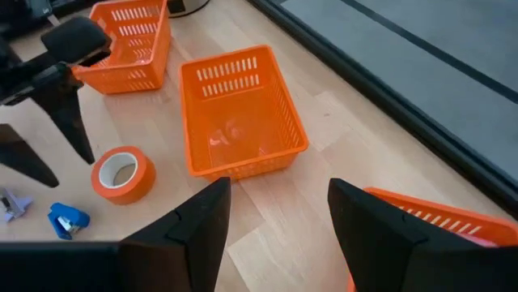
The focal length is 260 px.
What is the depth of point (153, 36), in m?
0.43
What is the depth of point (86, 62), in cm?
25.9
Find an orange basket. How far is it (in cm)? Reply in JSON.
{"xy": [244, 130], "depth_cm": 32.4}
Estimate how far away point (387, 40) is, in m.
1.59
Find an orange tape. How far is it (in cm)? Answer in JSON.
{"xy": [123, 194], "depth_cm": 26.9}
